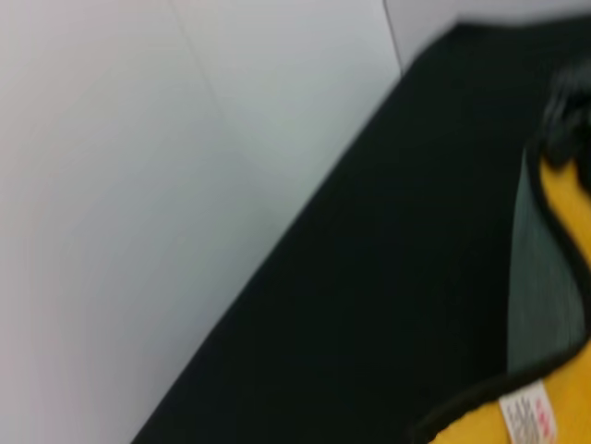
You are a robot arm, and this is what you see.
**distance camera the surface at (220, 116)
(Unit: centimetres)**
54.1 cm.

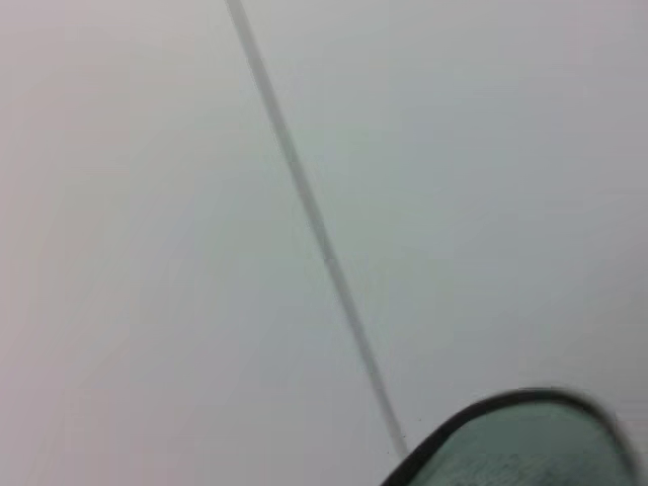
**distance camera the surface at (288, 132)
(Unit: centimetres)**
48.0 cm.

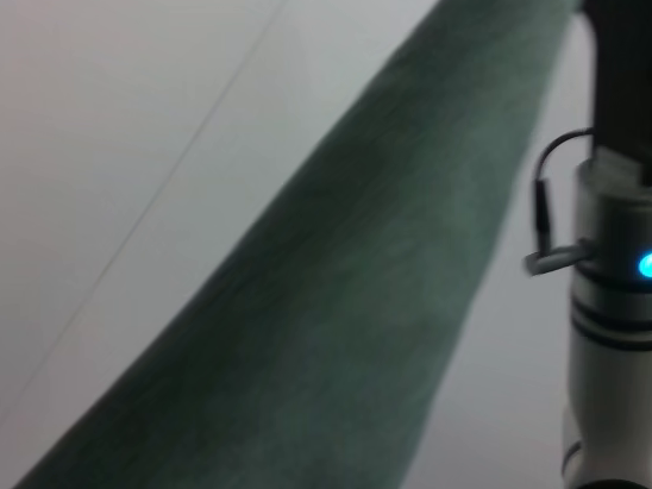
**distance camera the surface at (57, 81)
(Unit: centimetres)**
52.8 cm.

